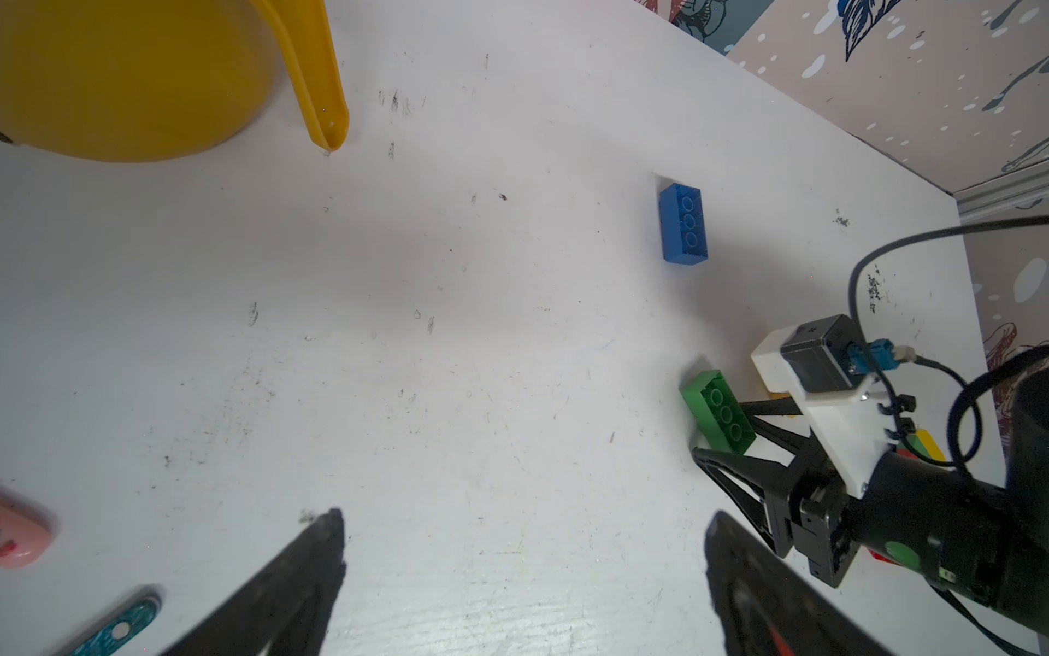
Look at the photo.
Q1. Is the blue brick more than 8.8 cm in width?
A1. No.

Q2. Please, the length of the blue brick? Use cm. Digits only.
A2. 7.1

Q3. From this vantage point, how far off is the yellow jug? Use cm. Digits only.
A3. 14.9

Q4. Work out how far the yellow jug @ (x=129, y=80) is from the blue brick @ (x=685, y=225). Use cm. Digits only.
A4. 35.0

